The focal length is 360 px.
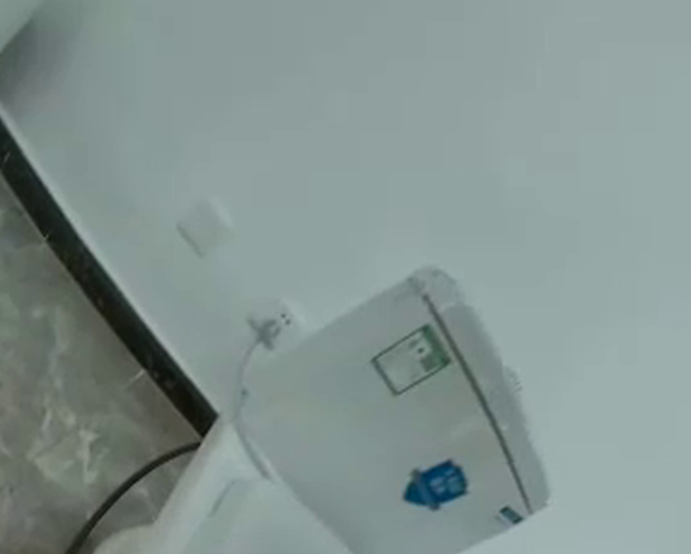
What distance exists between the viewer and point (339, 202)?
2.797 feet

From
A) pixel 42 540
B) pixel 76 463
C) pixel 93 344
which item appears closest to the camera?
pixel 42 540

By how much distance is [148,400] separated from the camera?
855 millimetres

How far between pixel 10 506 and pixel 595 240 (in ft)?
4.327

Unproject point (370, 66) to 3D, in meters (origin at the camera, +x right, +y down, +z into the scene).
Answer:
(0.059, -0.464, 0.811)

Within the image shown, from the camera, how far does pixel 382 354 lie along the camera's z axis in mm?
392

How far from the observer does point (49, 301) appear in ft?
2.516

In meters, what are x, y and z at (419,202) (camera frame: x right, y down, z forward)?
(0.162, -0.169, 0.843)

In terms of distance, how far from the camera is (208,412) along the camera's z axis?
3.080 feet

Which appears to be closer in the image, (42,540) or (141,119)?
(42,540)

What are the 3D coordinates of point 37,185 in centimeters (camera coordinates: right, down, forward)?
(-85.3, -32.7, 88.4)

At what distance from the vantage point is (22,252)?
78.2cm

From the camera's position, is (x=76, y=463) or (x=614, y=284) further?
(x=614, y=284)

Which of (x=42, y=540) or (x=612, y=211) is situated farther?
(x=612, y=211)

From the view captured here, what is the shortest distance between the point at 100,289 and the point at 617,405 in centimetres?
149.3

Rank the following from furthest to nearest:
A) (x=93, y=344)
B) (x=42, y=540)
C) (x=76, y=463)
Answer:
(x=93, y=344) → (x=76, y=463) → (x=42, y=540)

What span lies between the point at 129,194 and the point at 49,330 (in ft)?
1.286

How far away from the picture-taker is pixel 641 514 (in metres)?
0.925

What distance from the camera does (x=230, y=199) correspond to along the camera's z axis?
0.865m

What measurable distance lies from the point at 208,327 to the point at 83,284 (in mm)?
401

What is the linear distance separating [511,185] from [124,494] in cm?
108.4

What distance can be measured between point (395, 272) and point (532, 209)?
0.350 m

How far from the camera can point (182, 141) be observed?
856mm
